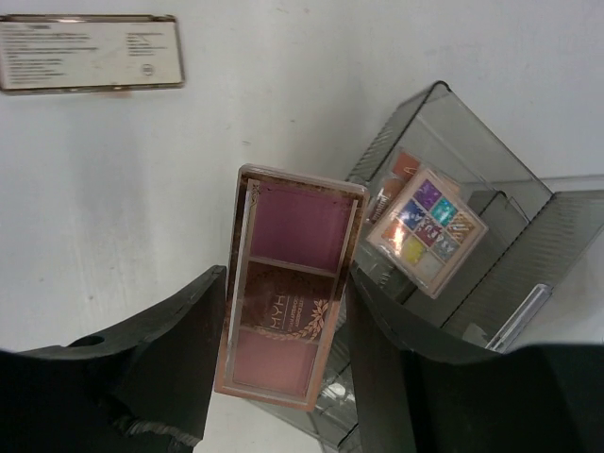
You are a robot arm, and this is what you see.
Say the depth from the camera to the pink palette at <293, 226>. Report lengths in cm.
It's about 13.5 cm away.
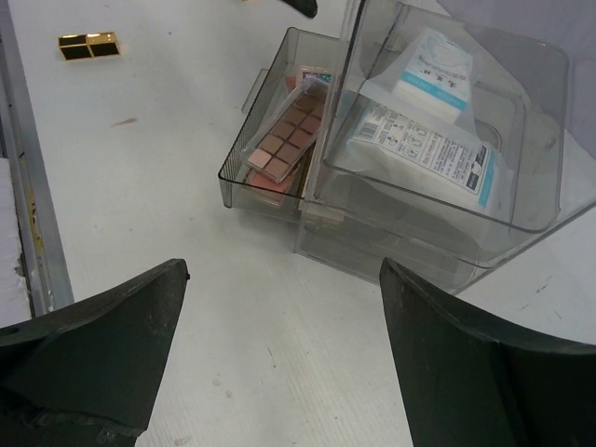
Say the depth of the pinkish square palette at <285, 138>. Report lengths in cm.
It's about 37.9 cm away.
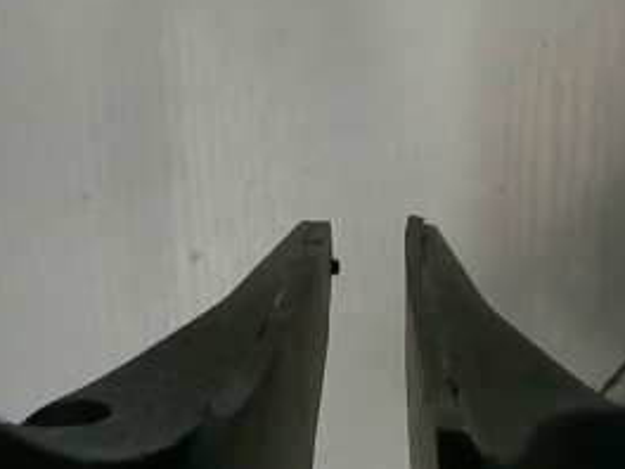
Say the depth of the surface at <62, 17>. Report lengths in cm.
It's about 28.0 cm away.
